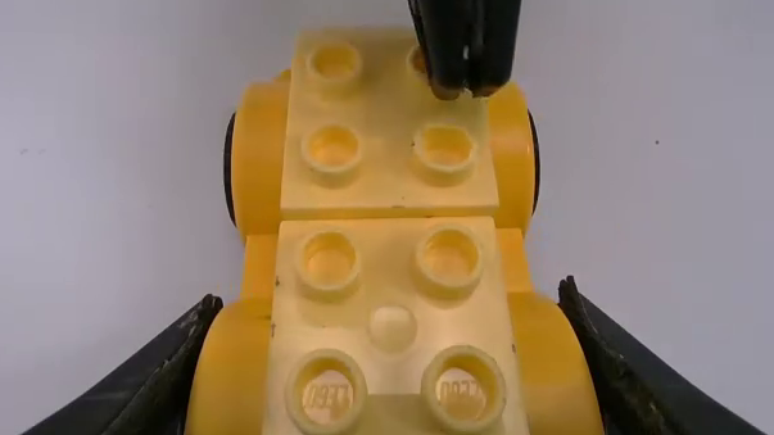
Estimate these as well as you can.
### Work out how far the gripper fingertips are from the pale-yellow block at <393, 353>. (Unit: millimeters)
30 mm

